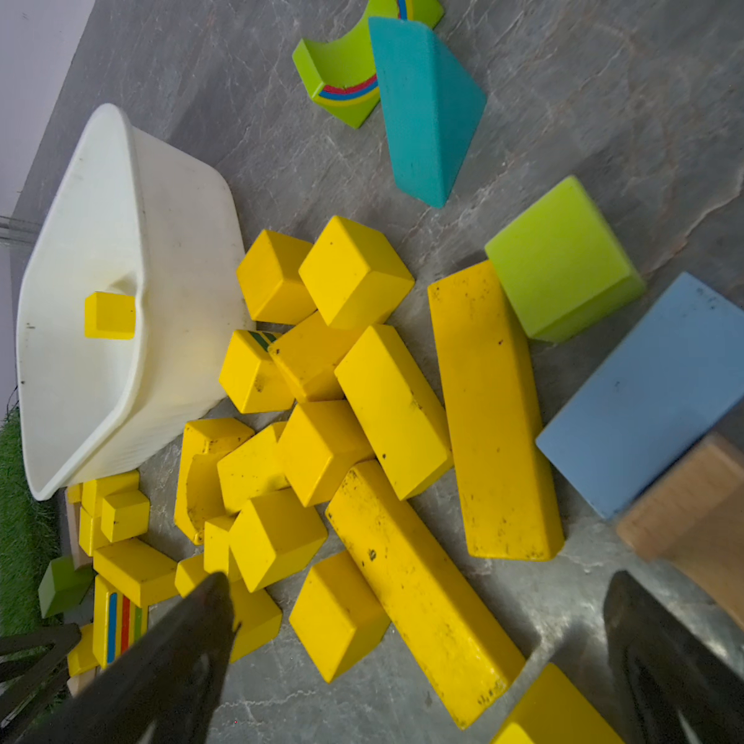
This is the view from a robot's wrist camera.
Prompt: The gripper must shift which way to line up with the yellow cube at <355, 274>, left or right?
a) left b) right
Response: a) left

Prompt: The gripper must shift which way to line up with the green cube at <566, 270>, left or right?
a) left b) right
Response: b) right

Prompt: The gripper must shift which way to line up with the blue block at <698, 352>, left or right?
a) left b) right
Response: b) right

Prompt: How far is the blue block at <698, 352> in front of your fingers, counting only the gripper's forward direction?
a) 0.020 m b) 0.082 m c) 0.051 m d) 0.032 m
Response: d) 0.032 m

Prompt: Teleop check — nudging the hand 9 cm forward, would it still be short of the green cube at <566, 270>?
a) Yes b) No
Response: b) No

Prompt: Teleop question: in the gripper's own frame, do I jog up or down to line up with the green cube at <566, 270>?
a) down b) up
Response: b) up

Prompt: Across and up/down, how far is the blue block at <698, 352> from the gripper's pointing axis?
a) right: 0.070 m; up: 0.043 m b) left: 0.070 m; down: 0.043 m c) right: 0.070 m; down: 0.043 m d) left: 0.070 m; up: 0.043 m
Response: a) right: 0.070 m; up: 0.043 m

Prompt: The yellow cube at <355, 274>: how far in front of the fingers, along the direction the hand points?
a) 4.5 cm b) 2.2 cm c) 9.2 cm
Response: c) 9.2 cm

